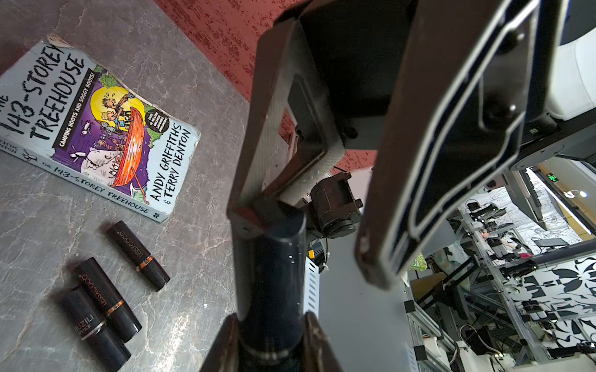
Please report the distance between the lens and the surface at 108,16.
Answer:
about 15.1 in
How far back from the lens is the surface at 33,42?
Answer:
about 10.8 in
Is the surface at 451,106 nearer the camera than the surface at 139,265 is?
Answer:
yes
Could you tell me how far apart the surface at 105,95 and the surface at 33,42 really are?
Answer:
about 4.2 in
How far apart, point to point, are the surface at 167,104 and the surface at 139,265?
Answer:
about 10.1 in
Are the camera and the surface at 105,95 separated by more than 20 in?
Answer:
no
Measure how far the surface at 108,16 and the surface at 451,106 are from each other.
Answer:
about 20.8 in
